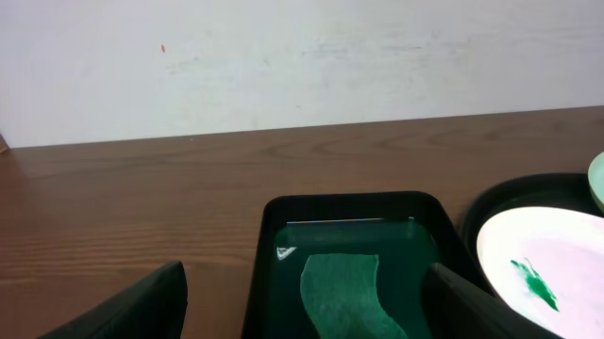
Between the point at 268,65 and the point at 109,242, what's closest to the camera? Reply in plain English.
Answer:
Looking at the point at 268,65 and the point at 109,242, what sits nearer the lens is the point at 109,242.
If you measured straight from the point at 109,242 to the point at 123,92 with a ruler, what would you get? Reply in plain English.
Answer:
distance from the point at 109,242 to the point at 123,92 is roughly 328mm
How much distance lies between the point at 40,19 and the point at 230,99, point to point? Reply in plain English.
Answer:
The 3D distance between the point at 40,19 and the point at 230,99 comes to 325mm.
How far is the point at 40,19 from where the picture was taken? Reply in plain English.
Answer:
The camera sees the point at 40,19 at a depth of 497mm.
Estimate depth: the point at 521,20. Reply in plain English.
Answer:
The camera sees the point at 521,20 at a depth of 538mm.
Is the point at 192,234 out past 500mm from the camera?
Answer:
Nope.
Please tell me the depth of the point at 230,99 as seen from the camera. Reply in plain English.
Answer:
Looking through the camera, the point at 230,99 is about 582mm away.
What is the depth value of the point at 123,92? Reply in plain English.
Answer:
Looking through the camera, the point at 123,92 is about 564mm away.
